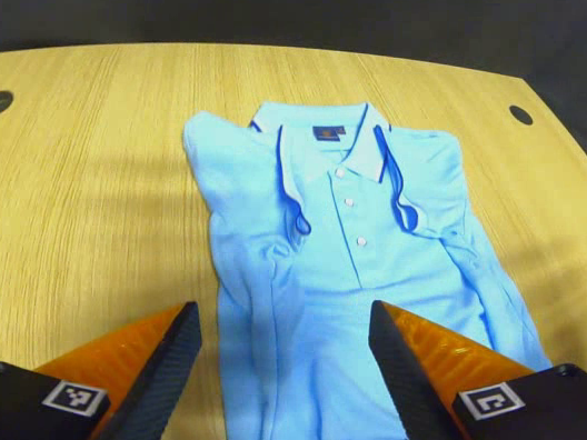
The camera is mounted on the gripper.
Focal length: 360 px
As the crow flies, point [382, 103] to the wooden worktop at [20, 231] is 19 inches.
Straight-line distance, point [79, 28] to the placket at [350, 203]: 19 inches.
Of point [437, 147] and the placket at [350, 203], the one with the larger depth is point [437, 147].
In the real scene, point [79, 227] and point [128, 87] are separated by 9 inches, point to point.
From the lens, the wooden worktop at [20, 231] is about 11 inches away.
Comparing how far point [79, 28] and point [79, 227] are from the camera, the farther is point [79, 28].
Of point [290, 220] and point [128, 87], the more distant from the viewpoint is point [128, 87].
